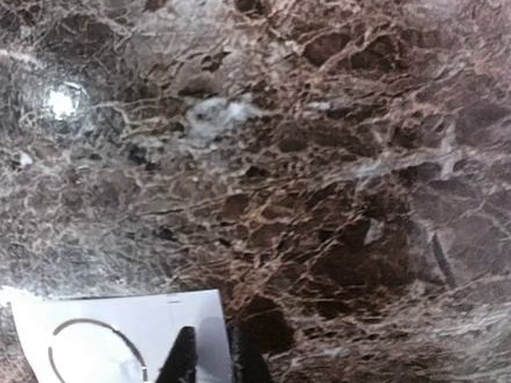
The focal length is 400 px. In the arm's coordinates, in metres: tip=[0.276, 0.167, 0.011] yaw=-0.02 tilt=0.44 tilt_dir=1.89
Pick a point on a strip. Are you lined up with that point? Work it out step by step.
Strip: at (100, 354)
Where the gripper would land: (214, 337)
Offset right in the image ≈ -0.034 m
Offset up in the image ≈ -0.012 m
Image right, in the arm's axes = (cos(yaw), sin(yaw)) = (cos(-0.02), sin(-0.02)) = (1.000, -0.020)
Image up, in the arm's axes = (-sin(yaw), cos(yaw)) = (0.020, 1.000)
Move = offset right × image right + offset up × image up = -0.034 × (1.000, -0.020) + (-0.012) × (0.020, 1.000) = (-0.034, -0.011) m
New position = tip + move = (0.276, 0.167) + (-0.034, -0.011) = (0.242, 0.156) m
Length of the move = √((-0.034)² + (-0.011)²) = 0.036 m
Lined up (within 0.02 m)? 0.036 ≥ 0.02, so no
